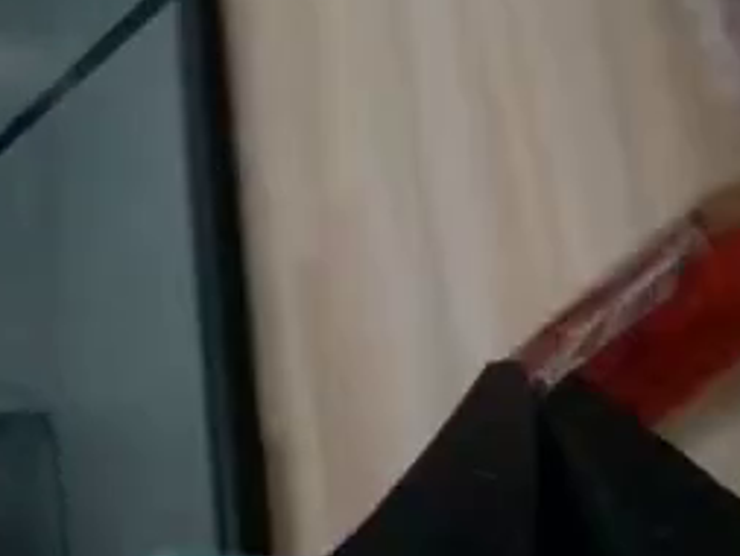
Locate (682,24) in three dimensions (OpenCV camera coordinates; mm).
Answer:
(102, -82, 297)

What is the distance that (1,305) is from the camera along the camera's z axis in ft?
9.168

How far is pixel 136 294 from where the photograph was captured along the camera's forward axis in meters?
2.220

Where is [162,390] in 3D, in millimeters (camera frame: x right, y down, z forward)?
(-445, 243, 2115)

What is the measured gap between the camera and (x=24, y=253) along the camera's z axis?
2.706 m

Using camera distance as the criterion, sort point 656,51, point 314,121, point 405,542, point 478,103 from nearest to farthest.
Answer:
1. point 405,542
2. point 656,51
3. point 478,103
4. point 314,121

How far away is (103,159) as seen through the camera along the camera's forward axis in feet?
7.908

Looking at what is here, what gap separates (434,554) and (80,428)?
2.438 metres

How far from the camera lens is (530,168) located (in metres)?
0.341

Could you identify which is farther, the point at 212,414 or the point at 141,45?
the point at 141,45

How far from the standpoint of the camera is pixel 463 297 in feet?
1.189

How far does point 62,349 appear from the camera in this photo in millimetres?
2480

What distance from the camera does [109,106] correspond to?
2407 mm

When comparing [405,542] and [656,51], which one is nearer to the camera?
[405,542]

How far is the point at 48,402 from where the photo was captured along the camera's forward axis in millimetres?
2521

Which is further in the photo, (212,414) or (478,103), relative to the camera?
(212,414)

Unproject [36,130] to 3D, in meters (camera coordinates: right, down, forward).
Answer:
(-0.929, -0.417, 2.740)

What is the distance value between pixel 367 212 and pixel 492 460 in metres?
0.335

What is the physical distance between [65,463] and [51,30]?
1.178 metres

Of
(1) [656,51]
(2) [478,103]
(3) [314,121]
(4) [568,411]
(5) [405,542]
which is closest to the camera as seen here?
(5) [405,542]

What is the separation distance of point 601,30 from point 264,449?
24.6 centimetres

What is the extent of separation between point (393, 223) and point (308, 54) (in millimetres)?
109

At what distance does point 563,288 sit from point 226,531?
20.4 centimetres
